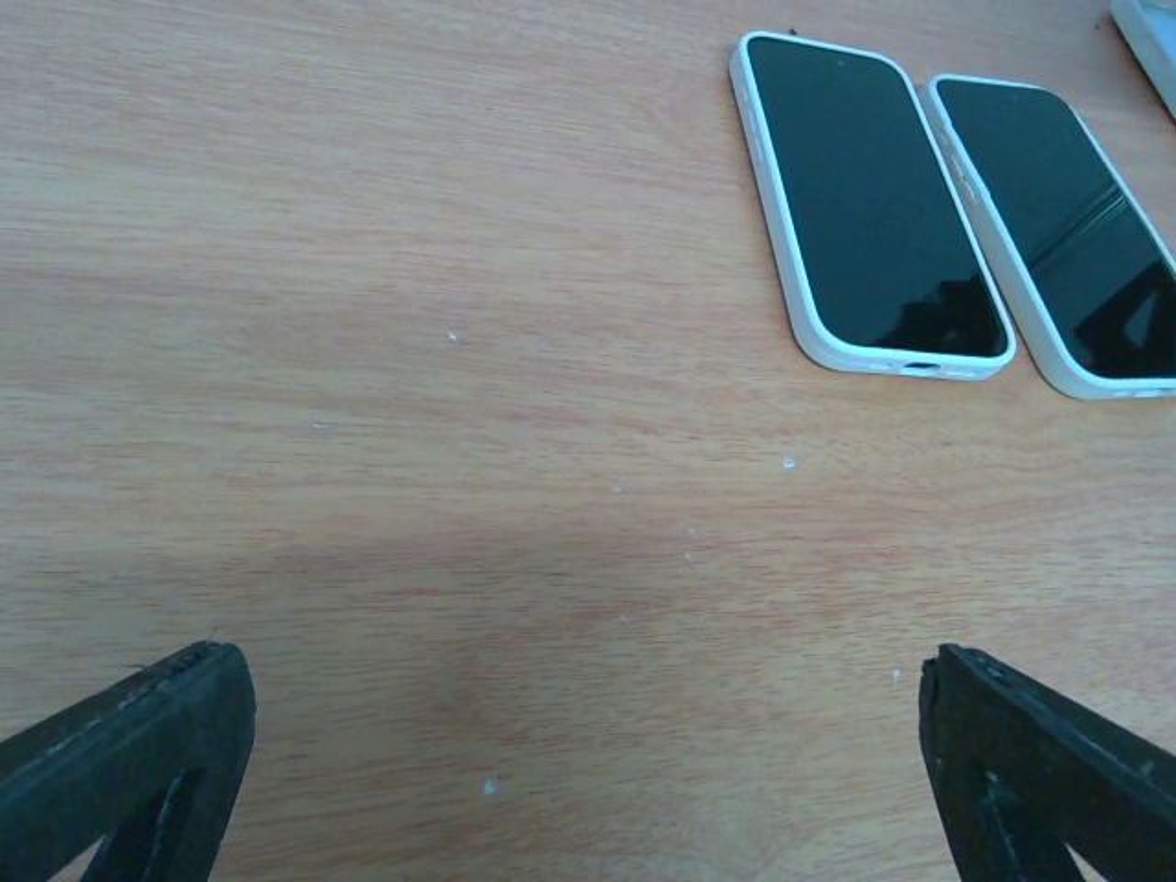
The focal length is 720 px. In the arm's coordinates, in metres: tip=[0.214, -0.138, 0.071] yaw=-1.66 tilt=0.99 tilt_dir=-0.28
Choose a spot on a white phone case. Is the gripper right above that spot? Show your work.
White phone case: pixel (827, 350)
Where the gripper would land: (501, 743)
Error right in the image ≈ 0.089 m
Error up in the image ≈ 0.110 m
Image right, in the arm's axes = (cos(yaw), sin(yaw)) = (cos(-1.66), sin(-1.66)) = (-0.089, -0.996)
Image up, in the arm's axes = (-sin(yaw), cos(yaw)) = (0.996, -0.089)
Move = error right × image right + error up × image up = 0.089 × (-0.089, -0.996) + 0.110 × (0.996, -0.089) = (0.102, -0.098) m
Target = tip + move = (0.214, -0.138) + (0.102, -0.098) = (0.316, -0.236) m
Distance to move = √(0.102² + (-0.098)²) = 0.141 m
Lined up (within 0.02 m)? 0.141 ≥ 0.02, so no
